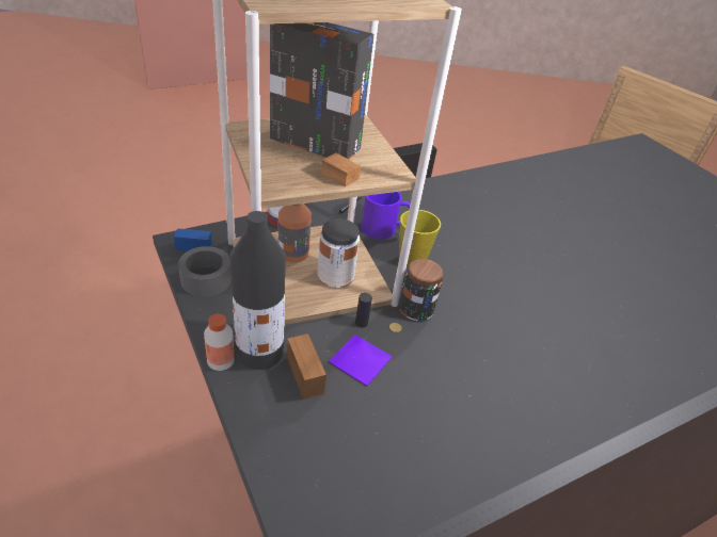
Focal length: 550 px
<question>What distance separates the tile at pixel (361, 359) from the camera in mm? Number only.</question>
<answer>1039</answer>
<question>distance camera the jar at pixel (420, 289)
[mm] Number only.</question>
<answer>1071</answer>
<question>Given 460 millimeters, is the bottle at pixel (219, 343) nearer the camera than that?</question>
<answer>No.</answer>
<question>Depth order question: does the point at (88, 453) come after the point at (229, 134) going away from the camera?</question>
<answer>Yes.</answer>
